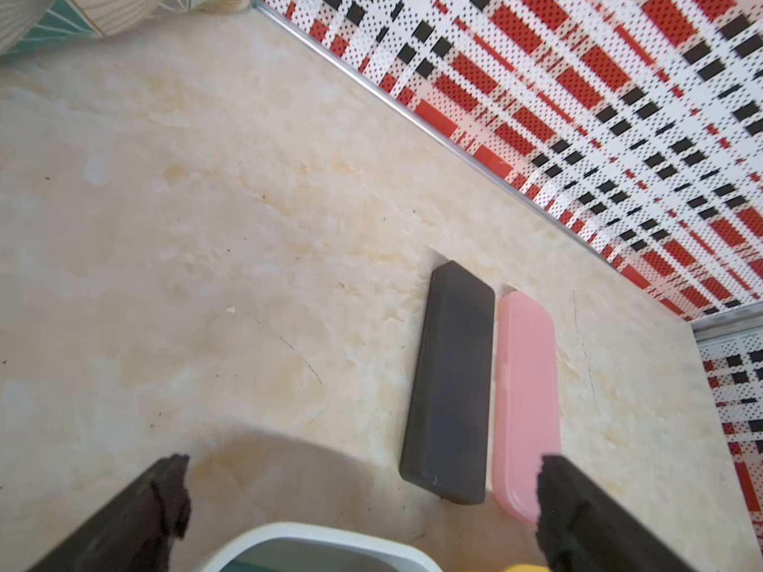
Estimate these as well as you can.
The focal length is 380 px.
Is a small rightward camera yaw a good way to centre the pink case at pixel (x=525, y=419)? yes
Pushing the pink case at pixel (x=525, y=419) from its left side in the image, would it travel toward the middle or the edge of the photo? the edge
